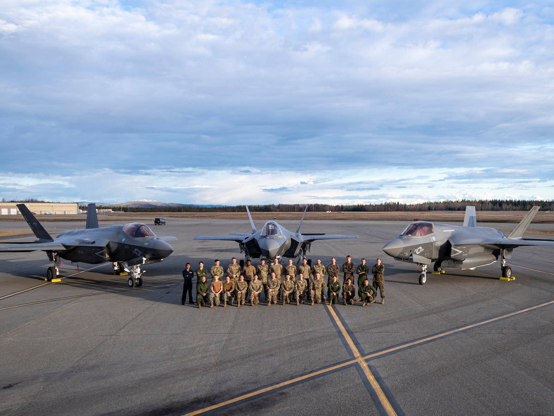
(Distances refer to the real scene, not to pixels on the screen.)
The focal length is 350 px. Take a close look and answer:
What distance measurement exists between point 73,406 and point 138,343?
109 inches

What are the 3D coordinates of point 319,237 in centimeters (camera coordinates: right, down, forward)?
(229, 164, 1934)

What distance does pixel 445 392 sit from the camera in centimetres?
621

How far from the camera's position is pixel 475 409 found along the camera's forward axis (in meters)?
5.70

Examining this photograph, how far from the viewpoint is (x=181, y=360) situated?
7.52 m

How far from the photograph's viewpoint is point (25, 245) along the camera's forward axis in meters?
16.5

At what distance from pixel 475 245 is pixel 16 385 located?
57.1 feet

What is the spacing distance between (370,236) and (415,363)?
33.1 metres

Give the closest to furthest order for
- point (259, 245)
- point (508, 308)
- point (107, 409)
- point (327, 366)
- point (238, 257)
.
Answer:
point (107, 409), point (327, 366), point (508, 308), point (259, 245), point (238, 257)

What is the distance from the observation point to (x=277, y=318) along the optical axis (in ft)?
34.8

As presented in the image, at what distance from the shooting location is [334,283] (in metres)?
12.3

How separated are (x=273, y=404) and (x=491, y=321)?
25.4 ft

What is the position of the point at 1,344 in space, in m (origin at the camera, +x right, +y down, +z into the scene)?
(-6.75, 3.34, 8.52)

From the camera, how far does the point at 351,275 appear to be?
1301 cm

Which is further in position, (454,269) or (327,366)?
(454,269)

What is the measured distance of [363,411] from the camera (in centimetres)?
563

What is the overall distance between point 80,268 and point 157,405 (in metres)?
18.0

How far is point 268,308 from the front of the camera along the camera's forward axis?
11.8m

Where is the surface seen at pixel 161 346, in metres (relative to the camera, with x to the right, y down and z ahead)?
(-2.73, 3.29, 8.32)

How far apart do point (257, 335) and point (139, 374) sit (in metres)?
3.13

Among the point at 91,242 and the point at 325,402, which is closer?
the point at 325,402

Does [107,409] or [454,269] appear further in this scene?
[454,269]

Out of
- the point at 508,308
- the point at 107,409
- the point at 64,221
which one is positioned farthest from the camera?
the point at 64,221
